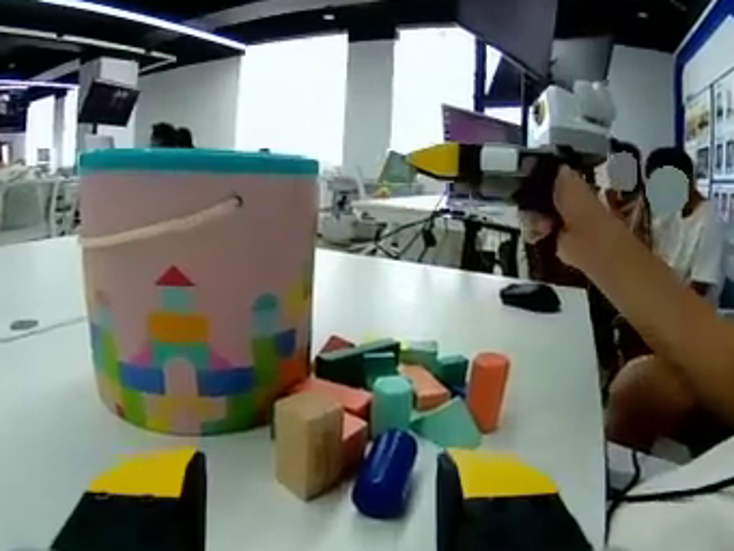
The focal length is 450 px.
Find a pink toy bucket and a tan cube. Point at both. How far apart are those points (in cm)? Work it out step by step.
Pink toy bucket: at (196, 239), depth ≈ 28.2 cm
Tan cube: at (306, 414), depth ≈ 24.4 cm
Difference across the image ≈ 12.1 cm
Depth difference = 28.2 - 24.4 = 3.8 cm
Distance = √(difference across the image² + depth difference²) = √(12.1² + 3.8²) = 12.7 cm
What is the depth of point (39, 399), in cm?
32.6
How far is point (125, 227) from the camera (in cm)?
28.1
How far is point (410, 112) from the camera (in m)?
4.690
